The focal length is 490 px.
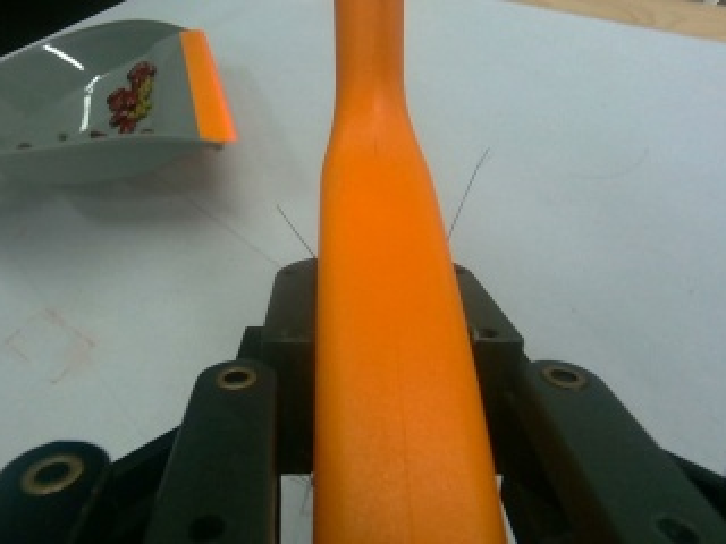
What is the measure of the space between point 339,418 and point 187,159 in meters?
0.273

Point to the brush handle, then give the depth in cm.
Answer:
(391, 341), 7.5 cm

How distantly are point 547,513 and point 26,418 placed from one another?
21.0cm

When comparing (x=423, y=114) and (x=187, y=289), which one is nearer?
(x=187, y=289)

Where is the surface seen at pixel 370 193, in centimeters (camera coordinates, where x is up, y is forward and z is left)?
(1.5, 9.2, -0.1)

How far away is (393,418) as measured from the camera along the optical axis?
67 mm

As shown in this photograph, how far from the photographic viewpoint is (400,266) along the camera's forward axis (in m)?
0.083

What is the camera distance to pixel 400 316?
0.255ft

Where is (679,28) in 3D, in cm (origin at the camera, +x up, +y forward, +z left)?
(18.2, 38.3, -23.4)

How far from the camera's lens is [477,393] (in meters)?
0.073

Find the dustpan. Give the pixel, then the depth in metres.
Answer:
(71, 107), 0.326 metres

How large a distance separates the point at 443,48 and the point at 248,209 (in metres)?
0.199

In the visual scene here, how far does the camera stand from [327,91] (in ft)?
1.109

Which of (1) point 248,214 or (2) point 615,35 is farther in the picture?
(2) point 615,35

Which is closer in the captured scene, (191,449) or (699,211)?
(191,449)

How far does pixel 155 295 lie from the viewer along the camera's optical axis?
23.1 cm

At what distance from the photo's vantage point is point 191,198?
27.7 centimetres

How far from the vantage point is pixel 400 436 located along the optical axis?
0.216 feet
